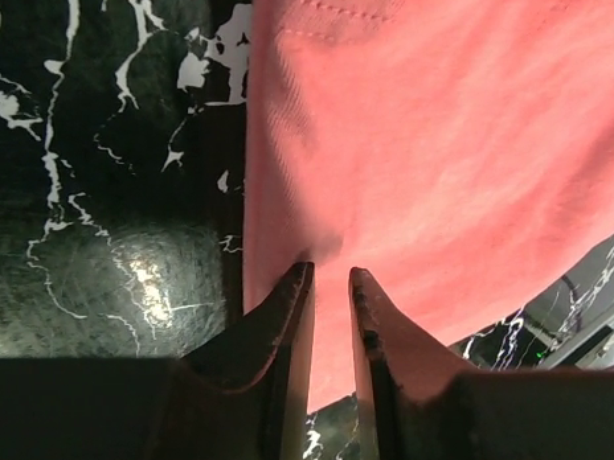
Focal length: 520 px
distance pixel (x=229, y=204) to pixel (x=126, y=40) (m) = 0.050
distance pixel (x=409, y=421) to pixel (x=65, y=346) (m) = 0.110
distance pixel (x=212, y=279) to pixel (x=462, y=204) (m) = 0.099
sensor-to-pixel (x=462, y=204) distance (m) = 0.191
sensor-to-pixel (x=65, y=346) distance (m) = 0.132
